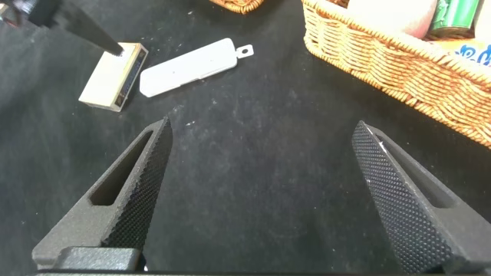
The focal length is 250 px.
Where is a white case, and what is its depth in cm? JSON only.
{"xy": [188, 68], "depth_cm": 29.8}
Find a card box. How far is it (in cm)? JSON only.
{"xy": [111, 77], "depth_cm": 32.8}
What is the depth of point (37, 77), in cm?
41.7
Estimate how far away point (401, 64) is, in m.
0.184
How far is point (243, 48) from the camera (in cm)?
29.5
